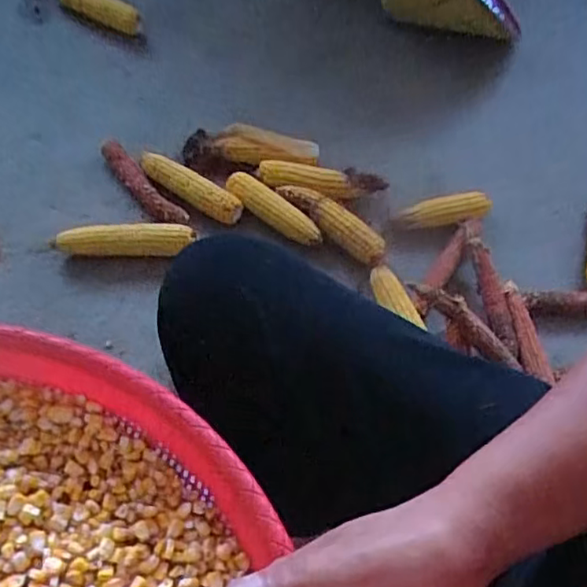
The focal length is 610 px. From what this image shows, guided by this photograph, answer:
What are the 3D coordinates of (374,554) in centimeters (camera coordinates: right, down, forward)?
(3.6, 11.6, 27.3)

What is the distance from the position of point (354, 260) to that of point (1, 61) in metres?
0.74

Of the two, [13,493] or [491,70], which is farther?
[491,70]

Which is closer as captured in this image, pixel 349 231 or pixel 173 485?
pixel 173 485

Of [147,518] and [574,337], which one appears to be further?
[574,337]

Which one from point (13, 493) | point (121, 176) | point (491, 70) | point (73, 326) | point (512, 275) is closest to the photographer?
point (13, 493)

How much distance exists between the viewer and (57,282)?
0.93 meters

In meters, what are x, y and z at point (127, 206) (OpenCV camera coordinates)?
(-0.269, -0.141, 0.991)

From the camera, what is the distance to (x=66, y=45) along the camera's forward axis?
45.81 inches

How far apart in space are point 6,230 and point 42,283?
0.417 feet

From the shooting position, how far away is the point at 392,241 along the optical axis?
97.2cm

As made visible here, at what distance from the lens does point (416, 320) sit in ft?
3.03

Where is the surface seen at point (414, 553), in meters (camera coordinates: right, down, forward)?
(0.055, 0.117, 0.276)

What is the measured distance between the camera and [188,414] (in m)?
0.37

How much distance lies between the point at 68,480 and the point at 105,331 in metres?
0.53

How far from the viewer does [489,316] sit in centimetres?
92.0

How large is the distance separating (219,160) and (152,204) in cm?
16.3

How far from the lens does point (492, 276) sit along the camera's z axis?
3.148 ft

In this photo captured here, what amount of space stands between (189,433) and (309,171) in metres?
0.74

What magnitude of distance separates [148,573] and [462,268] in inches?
28.22

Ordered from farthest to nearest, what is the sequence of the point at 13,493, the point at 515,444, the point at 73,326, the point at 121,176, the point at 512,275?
the point at 512,275 > the point at 121,176 > the point at 73,326 > the point at 13,493 > the point at 515,444

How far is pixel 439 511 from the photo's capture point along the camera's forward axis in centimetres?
29.6

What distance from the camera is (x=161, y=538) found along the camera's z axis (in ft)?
1.22
